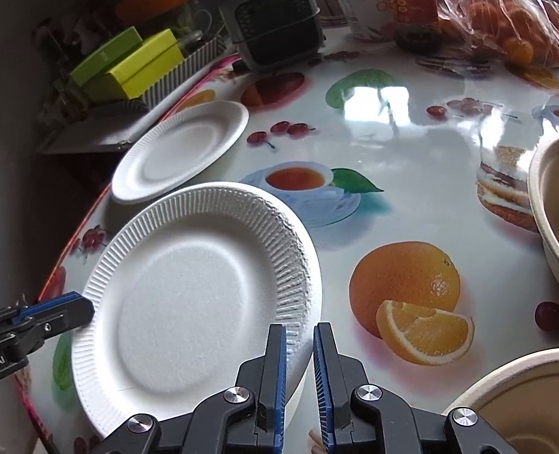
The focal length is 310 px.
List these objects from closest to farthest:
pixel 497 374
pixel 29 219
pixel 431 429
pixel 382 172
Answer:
pixel 431 429 < pixel 497 374 < pixel 382 172 < pixel 29 219

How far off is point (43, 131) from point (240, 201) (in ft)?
3.486

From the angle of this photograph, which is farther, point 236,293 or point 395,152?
point 395,152

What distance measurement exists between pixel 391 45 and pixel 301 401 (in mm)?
427

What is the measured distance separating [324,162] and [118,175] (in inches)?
9.64

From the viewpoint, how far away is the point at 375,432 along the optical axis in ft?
0.204

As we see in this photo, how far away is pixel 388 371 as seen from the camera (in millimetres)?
141

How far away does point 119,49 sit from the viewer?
0.458m

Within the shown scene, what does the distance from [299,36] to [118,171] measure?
28.5 cm

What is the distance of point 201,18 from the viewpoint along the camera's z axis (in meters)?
0.571

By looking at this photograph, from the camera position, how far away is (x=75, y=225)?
102.6cm

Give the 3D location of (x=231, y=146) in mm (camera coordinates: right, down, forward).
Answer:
(-49, -83, 310)

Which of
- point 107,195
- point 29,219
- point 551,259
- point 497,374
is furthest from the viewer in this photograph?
point 29,219

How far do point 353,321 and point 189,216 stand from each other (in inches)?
4.77

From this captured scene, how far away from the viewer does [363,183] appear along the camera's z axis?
0.221 metres

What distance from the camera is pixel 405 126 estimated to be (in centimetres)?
24.5

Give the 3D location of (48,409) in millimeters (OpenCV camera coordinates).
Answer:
(-225, 166, 198)

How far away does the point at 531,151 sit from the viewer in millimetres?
185

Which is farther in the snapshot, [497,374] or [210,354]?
[210,354]

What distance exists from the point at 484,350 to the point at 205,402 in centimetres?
13.9

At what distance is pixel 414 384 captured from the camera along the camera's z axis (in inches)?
5.17

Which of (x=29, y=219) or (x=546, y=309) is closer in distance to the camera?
(x=546, y=309)

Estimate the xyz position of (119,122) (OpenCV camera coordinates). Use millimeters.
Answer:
(-322, -216, 545)
